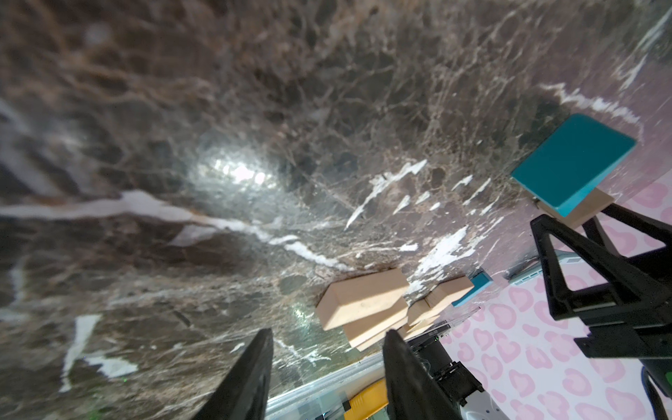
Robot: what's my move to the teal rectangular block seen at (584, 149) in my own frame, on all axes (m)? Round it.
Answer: In gripper coordinates, the offset from the fingertips to the teal rectangular block seen at (584, 149) is 0.13m to the right, 0.06m up and 0.06m forward.
